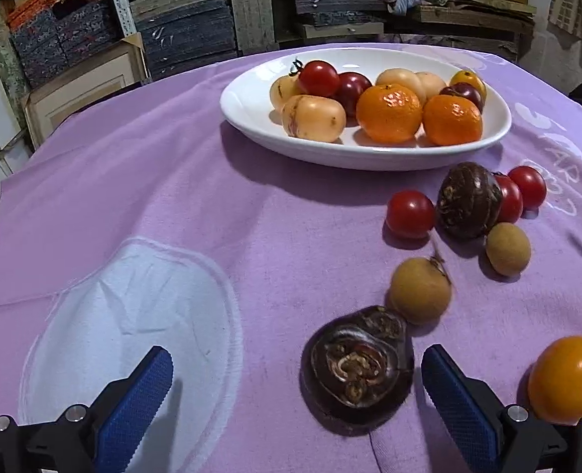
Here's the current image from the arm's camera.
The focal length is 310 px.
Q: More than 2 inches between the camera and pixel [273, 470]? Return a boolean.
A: True
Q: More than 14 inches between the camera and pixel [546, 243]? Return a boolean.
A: False
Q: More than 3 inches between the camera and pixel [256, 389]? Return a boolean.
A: True
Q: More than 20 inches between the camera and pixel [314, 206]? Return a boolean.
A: False
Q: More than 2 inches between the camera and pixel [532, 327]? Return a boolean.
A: True
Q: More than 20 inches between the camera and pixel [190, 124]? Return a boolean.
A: False
